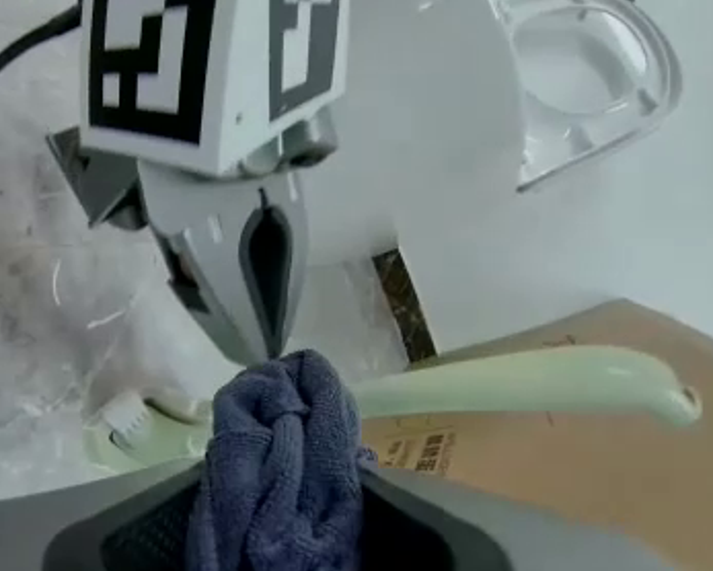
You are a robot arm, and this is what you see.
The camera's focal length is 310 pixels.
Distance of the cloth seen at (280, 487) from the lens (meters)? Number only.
0.071

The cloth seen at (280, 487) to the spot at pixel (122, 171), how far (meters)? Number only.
0.111

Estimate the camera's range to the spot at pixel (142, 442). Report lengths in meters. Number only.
0.214

